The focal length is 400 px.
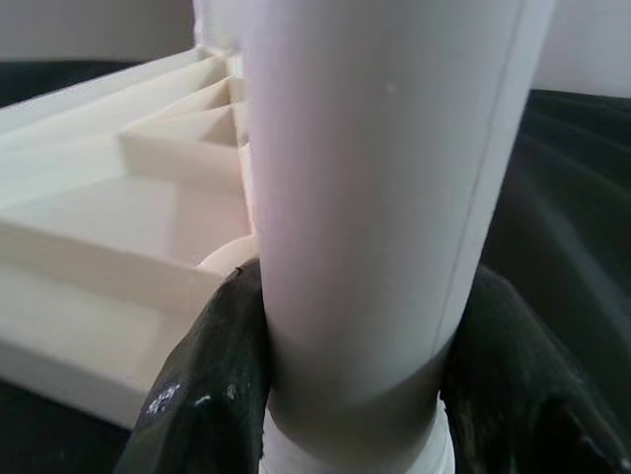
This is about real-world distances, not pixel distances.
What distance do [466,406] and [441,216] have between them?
33 mm

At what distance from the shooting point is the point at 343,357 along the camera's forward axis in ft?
0.203

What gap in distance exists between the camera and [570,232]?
0.248 meters

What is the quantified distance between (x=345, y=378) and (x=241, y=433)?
1.8 cm

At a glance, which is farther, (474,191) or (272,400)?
(272,400)

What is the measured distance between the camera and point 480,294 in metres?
0.067

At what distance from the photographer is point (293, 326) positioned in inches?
2.50

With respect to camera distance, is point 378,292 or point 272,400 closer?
point 378,292

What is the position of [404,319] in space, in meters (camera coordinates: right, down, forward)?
(0.013, 0.013, 0.058)

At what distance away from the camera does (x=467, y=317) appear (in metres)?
0.065

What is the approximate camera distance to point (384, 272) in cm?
5.5

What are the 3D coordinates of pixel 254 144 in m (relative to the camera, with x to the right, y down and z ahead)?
(-0.009, -0.013, 0.059)

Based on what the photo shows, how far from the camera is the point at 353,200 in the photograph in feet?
0.171

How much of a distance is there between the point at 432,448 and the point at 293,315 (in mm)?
46

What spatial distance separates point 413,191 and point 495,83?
1.7 centimetres

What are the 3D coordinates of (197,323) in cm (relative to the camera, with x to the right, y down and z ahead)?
(-2.0, 1.6, 6.8)

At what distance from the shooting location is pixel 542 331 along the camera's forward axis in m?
0.062

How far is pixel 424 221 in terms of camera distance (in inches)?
2.09

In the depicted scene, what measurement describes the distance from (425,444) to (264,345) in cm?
4.0

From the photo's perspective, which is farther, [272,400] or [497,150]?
[272,400]
